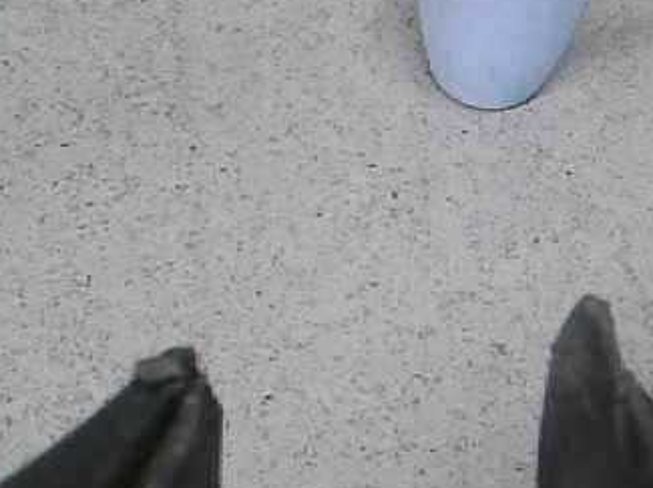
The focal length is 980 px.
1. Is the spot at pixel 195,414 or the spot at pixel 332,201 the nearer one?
the spot at pixel 195,414
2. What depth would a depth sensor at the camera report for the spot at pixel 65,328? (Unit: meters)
0.385 meters
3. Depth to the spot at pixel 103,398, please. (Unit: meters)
0.369 meters
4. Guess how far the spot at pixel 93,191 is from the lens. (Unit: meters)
0.419 meters
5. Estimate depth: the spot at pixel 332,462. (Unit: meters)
0.354 meters
